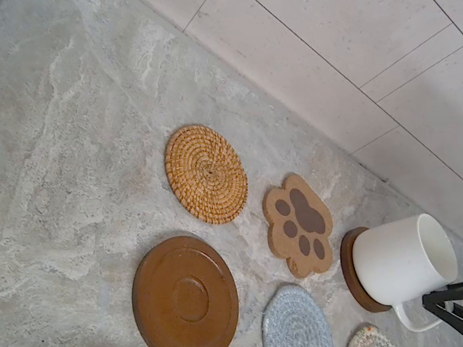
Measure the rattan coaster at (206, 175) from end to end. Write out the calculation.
Real size ≈ 10.7 cm
Endpoints: (182, 127), (229, 221)
Size in pixels = √((229 - 182)² + (221 - 127)²) = 105 px
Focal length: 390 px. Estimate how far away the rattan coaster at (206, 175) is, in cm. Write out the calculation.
Distance = focal length × real size / size in pixels = 390 × 10.7 / 105 = 39.7 cm
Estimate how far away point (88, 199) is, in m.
0.337
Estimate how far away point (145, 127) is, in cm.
39.7
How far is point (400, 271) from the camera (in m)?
0.487
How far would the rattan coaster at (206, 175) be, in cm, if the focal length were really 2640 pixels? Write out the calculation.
Distance = focal length × real size / size in pixels = 2640 × 10.7 / 105 = 269.0 cm
